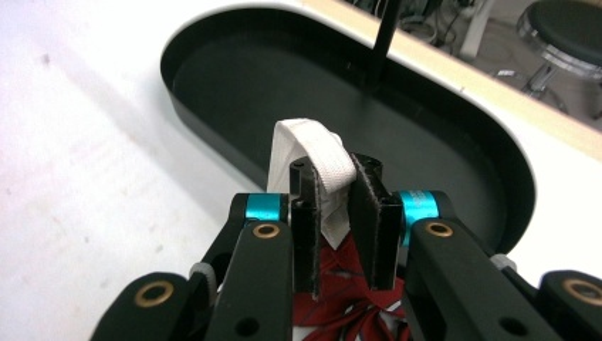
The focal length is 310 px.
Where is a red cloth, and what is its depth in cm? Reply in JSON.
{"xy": [348, 291], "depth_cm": 16.1}
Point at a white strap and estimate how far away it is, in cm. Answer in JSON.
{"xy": [323, 166], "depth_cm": 9.2}
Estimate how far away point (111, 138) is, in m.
0.229
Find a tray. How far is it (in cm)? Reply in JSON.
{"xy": [298, 78], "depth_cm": 28.1}
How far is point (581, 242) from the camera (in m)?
0.208
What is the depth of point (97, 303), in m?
0.166
